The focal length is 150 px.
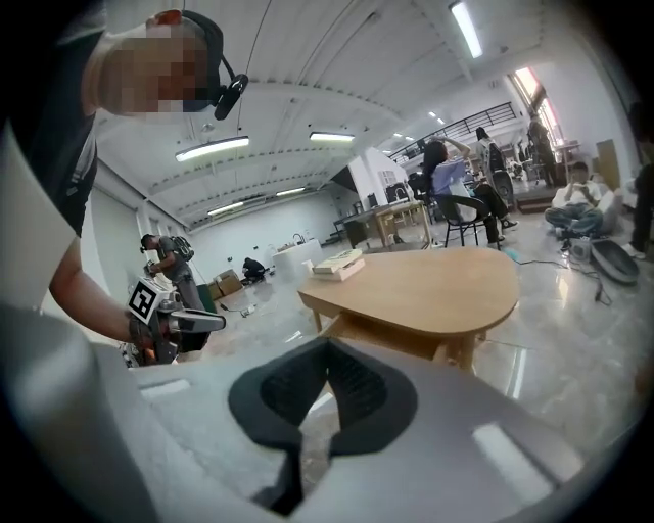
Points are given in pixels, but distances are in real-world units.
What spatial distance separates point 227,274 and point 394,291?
495.9 centimetres

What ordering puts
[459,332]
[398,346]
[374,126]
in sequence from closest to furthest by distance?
1. [459,332]
2. [398,346]
3. [374,126]

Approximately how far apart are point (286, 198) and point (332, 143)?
2.346 meters

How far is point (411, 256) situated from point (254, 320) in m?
1.895

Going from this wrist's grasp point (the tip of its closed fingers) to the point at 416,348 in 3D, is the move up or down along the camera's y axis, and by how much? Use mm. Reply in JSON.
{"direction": "down", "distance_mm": 176}

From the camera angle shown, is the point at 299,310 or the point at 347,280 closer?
the point at 347,280

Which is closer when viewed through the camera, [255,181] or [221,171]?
[221,171]

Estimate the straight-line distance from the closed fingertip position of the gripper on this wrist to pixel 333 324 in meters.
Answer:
0.429

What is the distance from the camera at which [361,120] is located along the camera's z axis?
2.899 m

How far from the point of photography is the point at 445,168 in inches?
40.04

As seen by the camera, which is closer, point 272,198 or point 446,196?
point 446,196

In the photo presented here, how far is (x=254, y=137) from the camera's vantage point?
7.810 ft

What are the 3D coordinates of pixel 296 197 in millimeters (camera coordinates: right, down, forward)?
(-1087, -2205, 5131)

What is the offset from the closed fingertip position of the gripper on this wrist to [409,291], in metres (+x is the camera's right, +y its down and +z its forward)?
(0.250, 0.040, 0.320)

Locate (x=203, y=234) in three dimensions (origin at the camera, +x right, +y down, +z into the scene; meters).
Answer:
(-4.271, -0.903, 4.454)

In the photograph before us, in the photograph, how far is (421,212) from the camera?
87.7cm

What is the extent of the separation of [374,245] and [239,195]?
4.356 meters

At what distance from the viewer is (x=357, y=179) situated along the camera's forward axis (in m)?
5.141

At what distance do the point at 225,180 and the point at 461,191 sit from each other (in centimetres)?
475.2

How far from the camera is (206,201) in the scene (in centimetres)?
387.9

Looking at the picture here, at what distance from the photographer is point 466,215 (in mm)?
1063

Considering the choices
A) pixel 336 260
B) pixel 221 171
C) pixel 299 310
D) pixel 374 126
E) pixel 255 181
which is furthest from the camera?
pixel 255 181

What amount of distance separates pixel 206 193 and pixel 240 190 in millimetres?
1095

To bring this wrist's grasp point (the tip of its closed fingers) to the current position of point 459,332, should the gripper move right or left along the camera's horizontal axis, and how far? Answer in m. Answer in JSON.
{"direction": "right", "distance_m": 0.250}

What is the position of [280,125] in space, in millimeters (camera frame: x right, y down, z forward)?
(-905, -2590, 2323)

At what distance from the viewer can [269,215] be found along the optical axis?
489.8 centimetres

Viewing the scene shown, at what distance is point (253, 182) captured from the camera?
425.2cm
